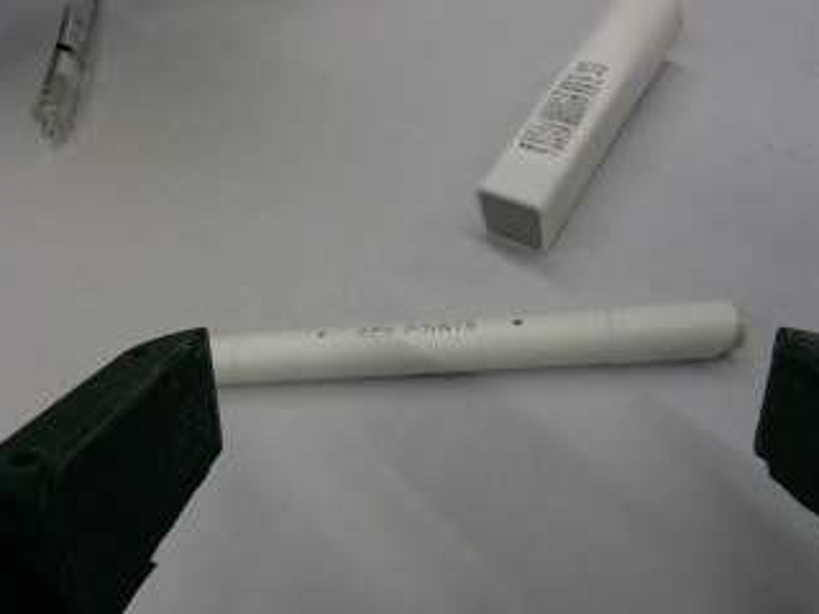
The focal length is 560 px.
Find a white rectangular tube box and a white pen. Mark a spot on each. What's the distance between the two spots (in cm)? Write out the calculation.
White rectangular tube box: at (584, 116), depth ≈ 14.4 cm
White pen: at (469, 338), depth ≈ 12.8 cm
Gap across the image ≈ 6.5 cm
Depth gap = 14.4 - 12.8 = 1.6 cm
Straight-line distance = √(gap across the image² + depth gap²) = √(6.5² + 1.6²) = 6.7 cm
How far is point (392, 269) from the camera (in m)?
0.157
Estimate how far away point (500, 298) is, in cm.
14.5
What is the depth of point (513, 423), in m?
0.127
